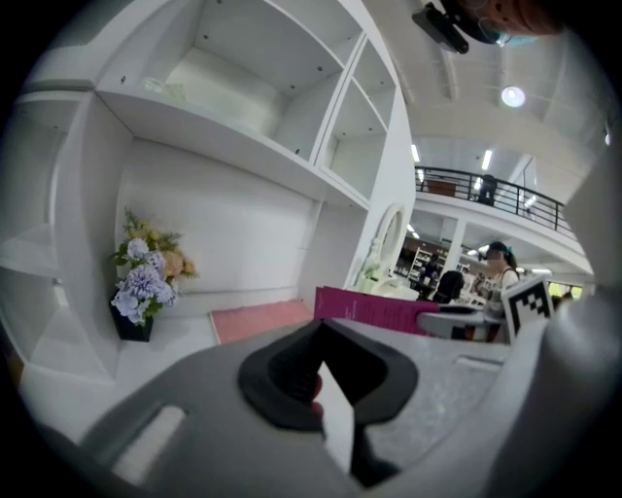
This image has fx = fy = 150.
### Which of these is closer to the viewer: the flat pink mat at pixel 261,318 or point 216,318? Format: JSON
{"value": "point 216,318"}

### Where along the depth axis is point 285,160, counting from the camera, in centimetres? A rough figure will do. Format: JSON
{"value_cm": 26}

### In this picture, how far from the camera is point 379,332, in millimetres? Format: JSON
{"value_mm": 81}

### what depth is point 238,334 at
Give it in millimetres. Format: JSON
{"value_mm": 412}

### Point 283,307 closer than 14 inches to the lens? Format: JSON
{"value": false}

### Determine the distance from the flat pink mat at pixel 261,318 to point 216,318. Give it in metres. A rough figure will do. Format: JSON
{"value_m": 0.17}

